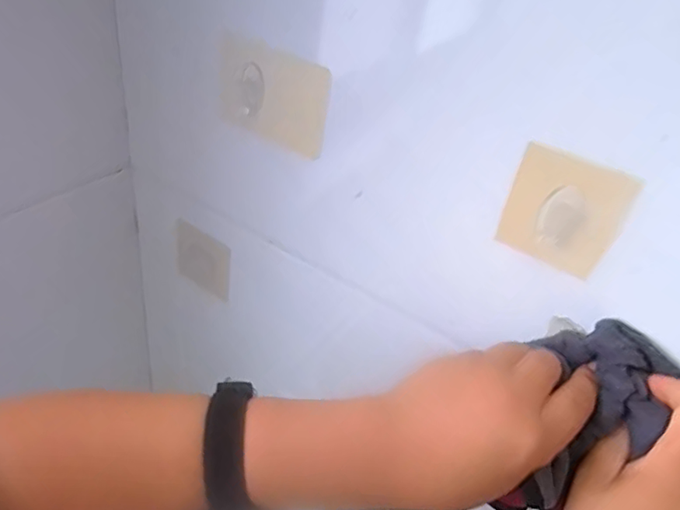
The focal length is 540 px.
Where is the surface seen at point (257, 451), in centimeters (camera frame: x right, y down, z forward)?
(-4.2, 9.9, 27.3)

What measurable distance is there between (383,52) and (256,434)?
1.047 m

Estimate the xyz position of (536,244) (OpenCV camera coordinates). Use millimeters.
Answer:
(109, -6, 308)

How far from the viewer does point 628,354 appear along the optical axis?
0.977 ft

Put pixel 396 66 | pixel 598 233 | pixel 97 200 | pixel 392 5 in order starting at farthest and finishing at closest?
pixel 396 66 > pixel 392 5 > pixel 97 200 > pixel 598 233

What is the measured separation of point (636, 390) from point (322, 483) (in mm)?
174

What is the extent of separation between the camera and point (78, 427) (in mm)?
262

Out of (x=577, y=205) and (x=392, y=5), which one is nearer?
(x=577, y=205)

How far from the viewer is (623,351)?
0.982 feet

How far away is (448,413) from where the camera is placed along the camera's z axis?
0.272 m

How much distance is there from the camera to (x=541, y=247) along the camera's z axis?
0.306 metres

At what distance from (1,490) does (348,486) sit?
0.532ft

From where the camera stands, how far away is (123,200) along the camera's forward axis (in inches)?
20.41

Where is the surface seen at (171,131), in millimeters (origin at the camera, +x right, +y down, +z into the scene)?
(-175, -127, 552)

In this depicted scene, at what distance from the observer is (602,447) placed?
300 millimetres

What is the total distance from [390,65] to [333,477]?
108.2cm

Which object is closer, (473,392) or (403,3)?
(473,392)

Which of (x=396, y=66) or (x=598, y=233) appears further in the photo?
(x=396, y=66)

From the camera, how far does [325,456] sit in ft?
0.901

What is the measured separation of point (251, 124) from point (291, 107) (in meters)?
0.036

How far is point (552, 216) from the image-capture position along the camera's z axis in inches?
11.72

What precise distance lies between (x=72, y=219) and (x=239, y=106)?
20.8 centimetres

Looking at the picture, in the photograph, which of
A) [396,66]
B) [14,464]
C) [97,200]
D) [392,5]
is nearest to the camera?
[14,464]
